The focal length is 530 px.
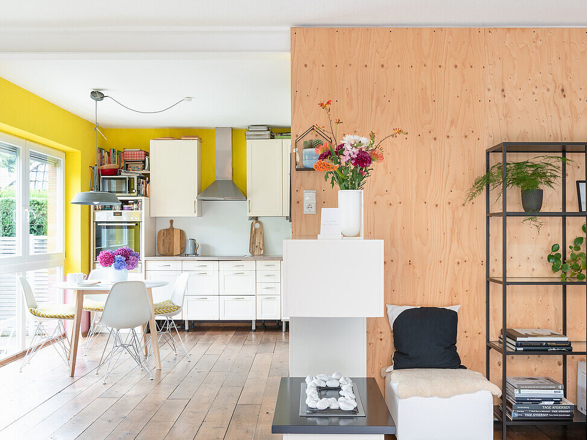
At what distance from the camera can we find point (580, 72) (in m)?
3.37

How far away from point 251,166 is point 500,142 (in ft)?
12.4

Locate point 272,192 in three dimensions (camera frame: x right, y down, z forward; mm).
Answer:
(-271, -351, 6703)

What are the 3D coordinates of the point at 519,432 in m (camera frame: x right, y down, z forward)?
(1.39, 1.31, 3.26)

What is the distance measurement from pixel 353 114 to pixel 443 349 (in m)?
1.53

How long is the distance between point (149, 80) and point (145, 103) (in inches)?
33.7

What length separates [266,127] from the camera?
261 inches

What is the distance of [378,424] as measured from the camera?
6.94 feet

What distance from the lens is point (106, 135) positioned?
6.96 m

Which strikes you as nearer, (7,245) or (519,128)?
(519,128)

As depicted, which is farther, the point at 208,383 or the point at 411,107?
the point at 208,383

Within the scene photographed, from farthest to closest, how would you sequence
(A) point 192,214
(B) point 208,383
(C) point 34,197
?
(A) point 192,214, (C) point 34,197, (B) point 208,383

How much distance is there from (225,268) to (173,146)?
66.7 inches

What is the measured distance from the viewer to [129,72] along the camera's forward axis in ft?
14.7

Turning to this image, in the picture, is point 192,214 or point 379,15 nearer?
point 379,15

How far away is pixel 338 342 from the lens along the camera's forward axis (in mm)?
3025

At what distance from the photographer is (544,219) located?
337cm

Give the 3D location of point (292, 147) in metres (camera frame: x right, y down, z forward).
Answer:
(0.00, -0.47, 3.37)

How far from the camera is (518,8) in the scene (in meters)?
3.12

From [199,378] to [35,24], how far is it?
9.76ft

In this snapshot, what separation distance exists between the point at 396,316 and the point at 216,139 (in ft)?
14.1

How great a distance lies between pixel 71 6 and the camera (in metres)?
3.09

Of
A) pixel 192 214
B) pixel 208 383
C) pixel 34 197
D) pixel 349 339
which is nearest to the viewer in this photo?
pixel 349 339
